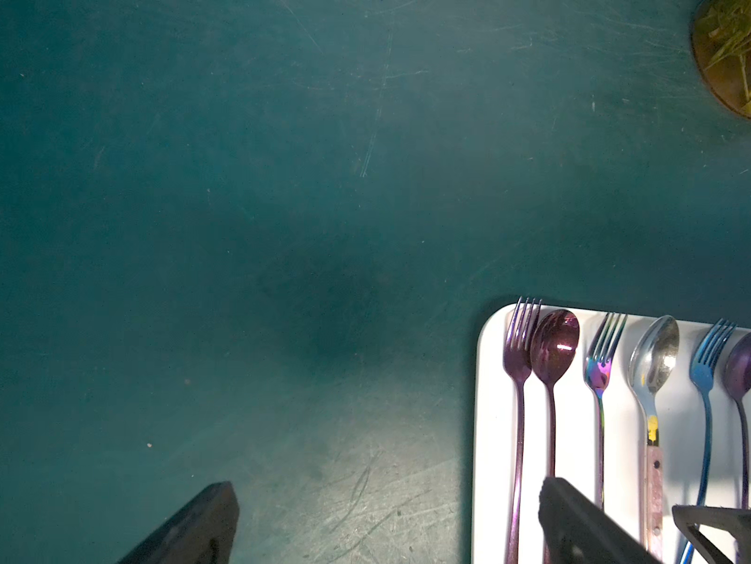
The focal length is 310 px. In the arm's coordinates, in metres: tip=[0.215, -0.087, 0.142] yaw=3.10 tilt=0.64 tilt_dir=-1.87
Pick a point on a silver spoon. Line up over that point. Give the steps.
Silver spoon: at (652, 363)
Going straight down, the gripper lands at: (355, 406)
Error right in the image: about 0.238 m
Error up in the image: about 0.025 m
Image right, in the arm's axes = (cos(yaw), sin(yaw)) = (cos(3.10), sin(3.10)) = (-0.999, 0.042)
Image up, in the arm's axes = (-sin(yaw), cos(yaw)) = (-0.042, -0.999)
Move = error right * image right + error up * image up = 0.238 * (-0.999, 0.042) + 0.025 * (-0.042, -0.999) = (-0.239, -0.015) m
Goal = tip + move = (0.215, -0.087) + (-0.239, -0.015) = (-0.024, -0.102) m
Distance to move = sqrt((-0.239)^2 + (-0.015)^2) = 0.239 m
Already lined up (within 0.02 m)? 0.239 >= 0.02, so no
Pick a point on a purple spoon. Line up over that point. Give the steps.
Purple spoon: at (746, 361)
Going straight down, the gripper lands at: (355, 406)
Error right in the image: about 0.334 m
Error up in the image: about 0.026 m
Image right, in the arm's axes = (cos(yaw), sin(yaw)) = (cos(3.10), sin(3.10)) = (-0.999, 0.042)
Image up, in the arm's axes = (-sin(yaw), cos(yaw)) = (-0.042, -0.999)
Move = error right * image right + error up * image up = 0.334 * (-0.999, 0.042) + 0.026 * (-0.042, -0.999) = (-0.335, -0.012) m
Goal = tip + move = (0.215, -0.087) + (-0.335, -0.012) = (-0.120, -0.099) m
Distance to move = sqrt((-0.335)^2 + (-0.012)^2) = 0.335 m
Already lined up (within 0.02 m)? 0.335 >= 0.02, so no
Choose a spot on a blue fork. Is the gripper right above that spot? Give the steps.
Blue fork: at (708, 351)
Going straight down, the gripper lands at: (355, 406)
Error right in the image: about 0.308 m
Error up in the image: about 0.034 m
Image right, in the arm's axes = (cos(yaw), sin(yaw)) = (cos(3.10), sin(3.10)) = (-0.999, 0.042)
Image up, in the arm's axes = (-sin(yaw), cos(yaw)) = (-0.042, -0.999)
Move = error right * image right + error up * image up = 0.308 * (-0.999, 0.042) + 0.034 * (-0.042, -0.999) = (-0.309, -0.021) m
Goal = tip + move = (0.215, -0.087) + (-0.309, -0.021) = (-0.094, -0.108) m
Distance to move = sqrt((-0.309)^2 + (-0.021)^2) = 0.310 m
Lined up (within 0.02 m)? 0.310 >= 0.02, so no
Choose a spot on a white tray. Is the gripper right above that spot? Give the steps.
White tray: at (680, 408)
Going straight down, the gripper lands at: (355, 406)
Error right in the image: about 0.277 m
Error up in the image: about -0.011 m
Image right, in the arm's axes = (cos(yaw), sin(yaw)) = (cos(3.10), sin(3.10)) = (-0.999, 0.042)
Image up, in the arm's axes = (-sin(yaw), cos(yaw)) = (-0.042, -0.999)
Move = error right * image right + error up * image up = 0.277 * (-0.999, 0.042) + (-0.011) * (-0.042, -0.999) = (-0.276, 0.023) m
Goal = tip + move = (0.215, -0.087) + (-0.276, 0.023) = (-0.061, -0.064) m
Distance to move = sqrt((-0.276)^2 + 0.023^2) = 0.277 m
Lined up (within 0.02 m)? 0.277 >= 0.02, so no
